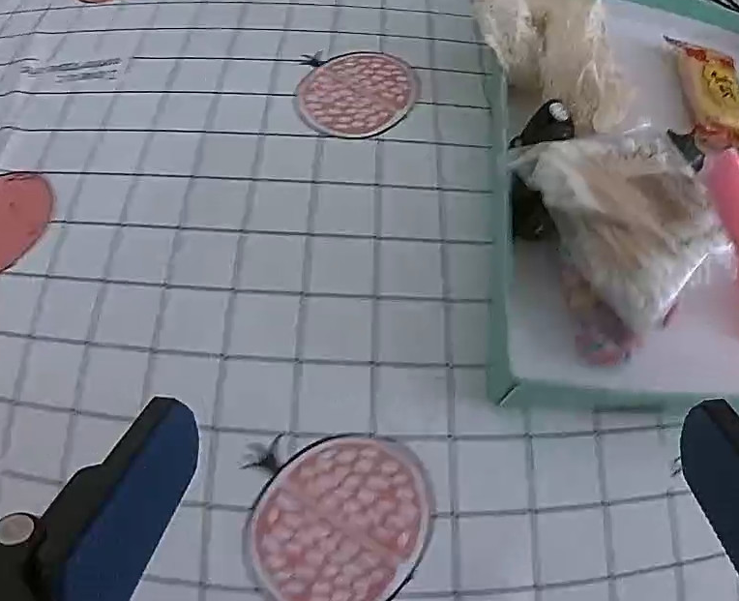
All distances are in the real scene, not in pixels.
**So how far is pixel (291,158) from pixel (120,366)?**
Just about 12.6cm.

**Relative to the camera, is pixel (227,452) nearer than pixel (3,526)?**
No.

**Does pixel (120,366) lie beyond 30cm of the camera?**
No.

**Find the depth of pixel (464,432).**
21.9cm from the camera.

**Out of pixel (617,329) and pixel (291,158), which one is the farther away?**
Pixel (291,158) is the farther one.

**Distance of pixel (3,526) relative to pixel (617,329)?**
Roughly 21.8cm.

**Is the separation between pixel (467,367) and the camera under 60cm?**
Yes.

**In the actual world, pixel (227,452) is how far from pixel (467,367)?**
Around 9.8cm, point to point.

